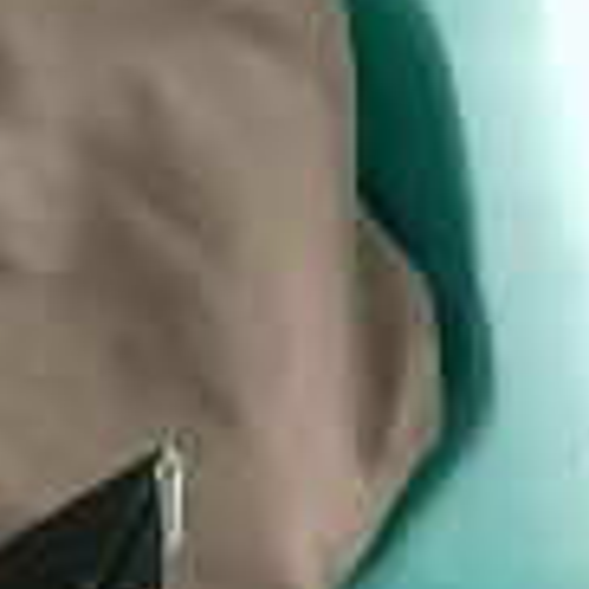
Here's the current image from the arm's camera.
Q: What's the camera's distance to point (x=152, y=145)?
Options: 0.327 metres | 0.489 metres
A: 0.327 metres
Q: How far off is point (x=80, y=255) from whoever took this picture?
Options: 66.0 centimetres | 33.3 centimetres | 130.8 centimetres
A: 33.3 centimetres
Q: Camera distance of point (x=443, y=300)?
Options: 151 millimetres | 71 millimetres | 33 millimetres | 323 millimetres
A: 323 millimetres
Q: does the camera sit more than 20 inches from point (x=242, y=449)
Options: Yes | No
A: No
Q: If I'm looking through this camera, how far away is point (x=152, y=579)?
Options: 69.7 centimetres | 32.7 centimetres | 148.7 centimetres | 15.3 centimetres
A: 15.3 centimetres
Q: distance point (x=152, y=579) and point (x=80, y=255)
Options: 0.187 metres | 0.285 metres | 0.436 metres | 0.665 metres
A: 0.187 metres
